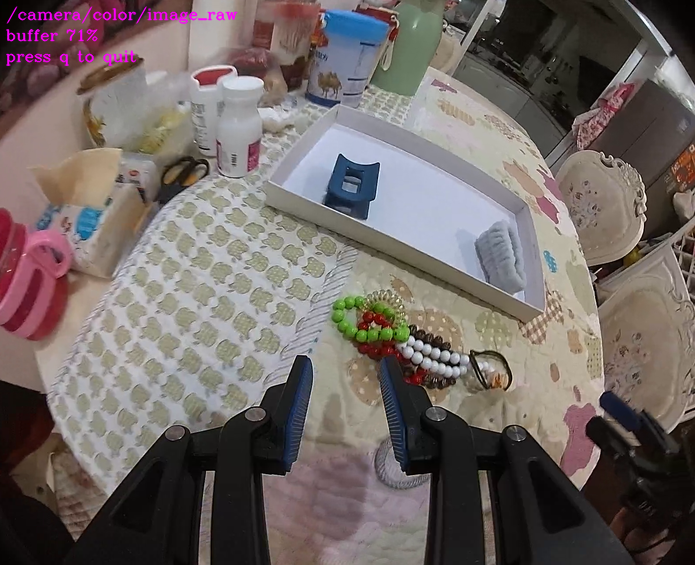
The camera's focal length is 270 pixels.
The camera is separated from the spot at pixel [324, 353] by 21.1 cm.
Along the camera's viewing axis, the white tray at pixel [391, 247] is 25.1 cm out.
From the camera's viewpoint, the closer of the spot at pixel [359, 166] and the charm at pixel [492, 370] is the charm at pixel [492, 370].
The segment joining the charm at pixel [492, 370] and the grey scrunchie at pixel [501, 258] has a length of 12.1 cm.
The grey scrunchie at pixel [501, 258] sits 26.4 cm from the camera.
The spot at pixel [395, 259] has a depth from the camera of 27.0 cm.
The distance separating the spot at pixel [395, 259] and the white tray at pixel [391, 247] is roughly 2.3 cm.
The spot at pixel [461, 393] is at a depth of 22.2 cm.
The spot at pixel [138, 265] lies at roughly 19.5 cm from the camera.
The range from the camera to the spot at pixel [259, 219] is 24.8 cm.
